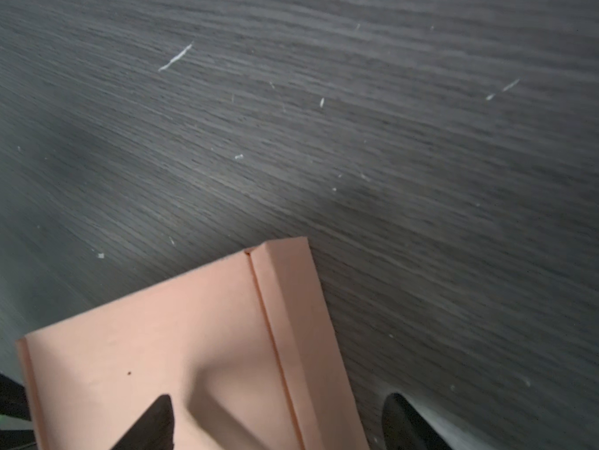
Seen from the wrist camera, the orange box at (221, 337) sits off the gripper axis vertically, at 2.0 cm up.
Along the tool axis, the orange box at (221, 337) sits beyond the tool tip by 0.9 cm.
